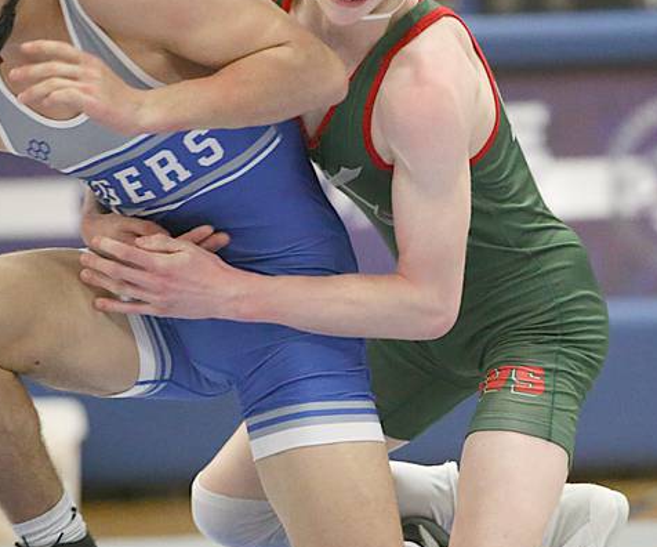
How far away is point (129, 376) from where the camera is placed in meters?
5.95

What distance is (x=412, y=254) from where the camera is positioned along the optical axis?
556cm

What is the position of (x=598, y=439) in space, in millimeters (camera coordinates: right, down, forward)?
(724, 446, 10601)

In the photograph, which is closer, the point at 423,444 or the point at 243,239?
the point at 243,239

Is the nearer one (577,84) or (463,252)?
(463,252)

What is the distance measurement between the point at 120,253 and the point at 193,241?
0.21m

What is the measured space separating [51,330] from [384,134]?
576 millimetres

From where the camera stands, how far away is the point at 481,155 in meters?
5.96

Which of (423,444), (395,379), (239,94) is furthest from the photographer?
(423,444)

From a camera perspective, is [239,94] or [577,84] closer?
[239,94]

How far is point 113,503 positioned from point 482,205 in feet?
17.0

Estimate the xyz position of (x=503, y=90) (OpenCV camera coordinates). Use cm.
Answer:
(47, -50, 1071)

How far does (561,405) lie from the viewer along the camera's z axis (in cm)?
589

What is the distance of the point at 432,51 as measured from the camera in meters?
5.67

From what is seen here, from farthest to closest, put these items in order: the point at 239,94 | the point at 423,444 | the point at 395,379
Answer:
the point at 423,444
the point at 395,379
the point at 239,94

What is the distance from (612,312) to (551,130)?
0.58m

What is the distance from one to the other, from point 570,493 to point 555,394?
29cm

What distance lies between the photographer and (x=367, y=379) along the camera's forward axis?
5946 mm

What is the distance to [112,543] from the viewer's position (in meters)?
9.46

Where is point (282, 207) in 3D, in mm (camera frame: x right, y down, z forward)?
(-69, -98, 5918)

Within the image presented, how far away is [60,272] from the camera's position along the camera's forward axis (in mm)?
5900

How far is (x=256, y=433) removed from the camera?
579cm

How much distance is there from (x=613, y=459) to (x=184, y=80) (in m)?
5.25
